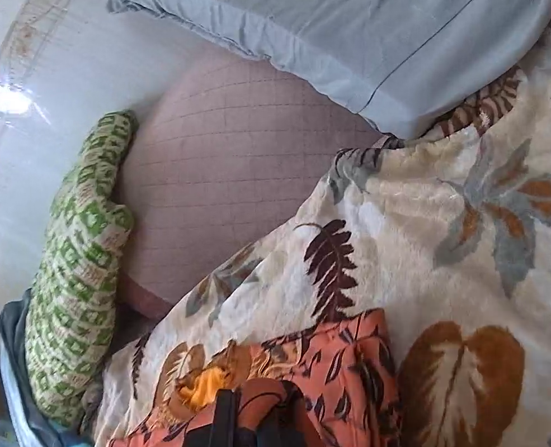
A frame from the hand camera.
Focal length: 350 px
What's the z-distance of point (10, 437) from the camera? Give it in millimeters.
778 millimeters
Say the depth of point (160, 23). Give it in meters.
0.577 meters
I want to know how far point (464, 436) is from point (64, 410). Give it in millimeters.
704 millimeters
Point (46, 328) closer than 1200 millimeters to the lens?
yes
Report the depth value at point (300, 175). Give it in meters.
0.463 meters
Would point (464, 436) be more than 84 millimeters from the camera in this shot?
yes
